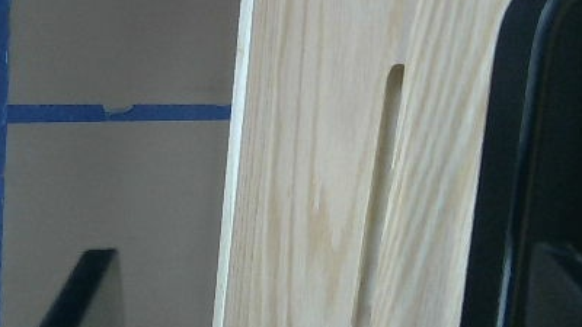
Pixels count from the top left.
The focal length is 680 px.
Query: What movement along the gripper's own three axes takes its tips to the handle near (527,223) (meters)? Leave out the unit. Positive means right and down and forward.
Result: 0.052, -0.006, 0.014
